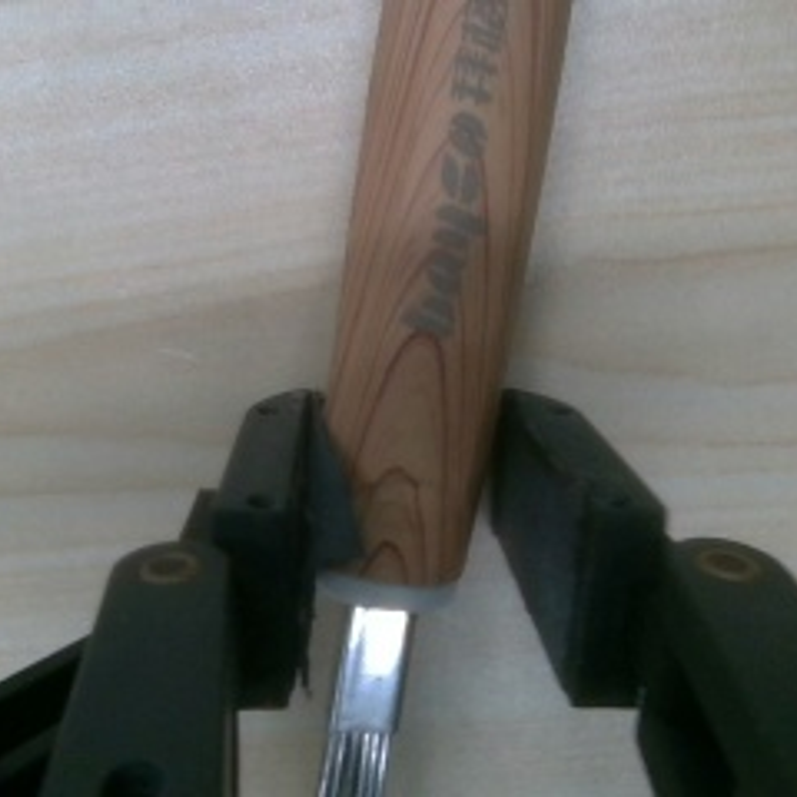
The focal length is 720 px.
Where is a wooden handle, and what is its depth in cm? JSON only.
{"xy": [466, 68], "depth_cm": 8.1}
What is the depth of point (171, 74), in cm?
12.4
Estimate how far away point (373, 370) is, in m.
0.089
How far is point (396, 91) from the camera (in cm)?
8.4
